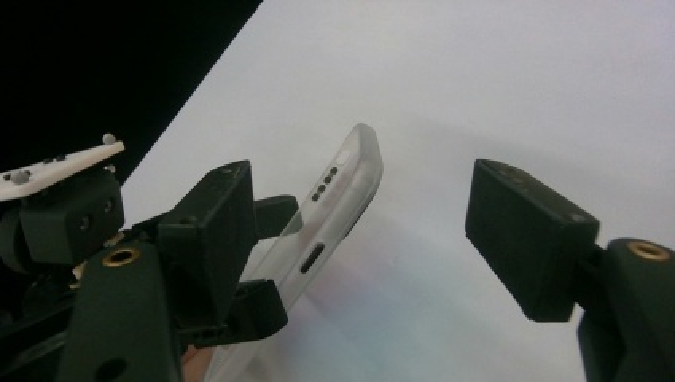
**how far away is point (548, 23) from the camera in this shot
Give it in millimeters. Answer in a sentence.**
Along the camera's viewing axis, point (548, 23) is 264 mm out.

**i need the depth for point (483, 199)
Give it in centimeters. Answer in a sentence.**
Along the camera's viewing axis, point (483, 199) is 10.1 cm out.

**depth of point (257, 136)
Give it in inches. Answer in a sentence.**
The estimated depth of point (257, 136) from the camera is 15.1 in.

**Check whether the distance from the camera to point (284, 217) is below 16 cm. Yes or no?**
no

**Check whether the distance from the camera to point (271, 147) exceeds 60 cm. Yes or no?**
no

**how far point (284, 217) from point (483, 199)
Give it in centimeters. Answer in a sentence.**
Point (284, 217) and point (483, 199) sit about 13.2 cm from each other.

